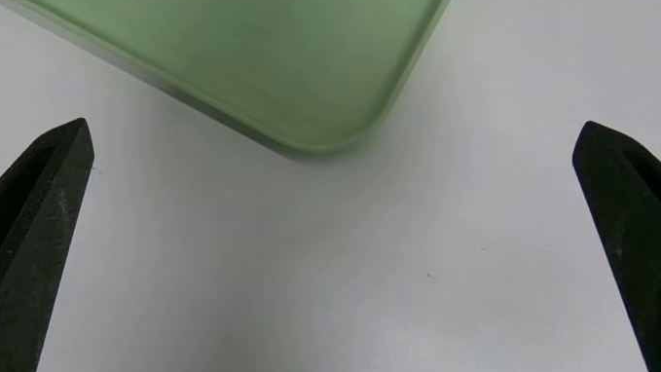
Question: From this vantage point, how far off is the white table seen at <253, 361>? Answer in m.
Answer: Around 0.267 meters.

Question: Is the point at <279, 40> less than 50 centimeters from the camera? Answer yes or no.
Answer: Yes.

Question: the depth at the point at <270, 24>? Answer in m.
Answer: Around 0.284 meters.

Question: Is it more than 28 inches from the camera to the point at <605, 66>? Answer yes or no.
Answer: No.

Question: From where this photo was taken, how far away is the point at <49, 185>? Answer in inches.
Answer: Around 3.7 inches.

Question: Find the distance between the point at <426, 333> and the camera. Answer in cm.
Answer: Around 27.2 centimeters.

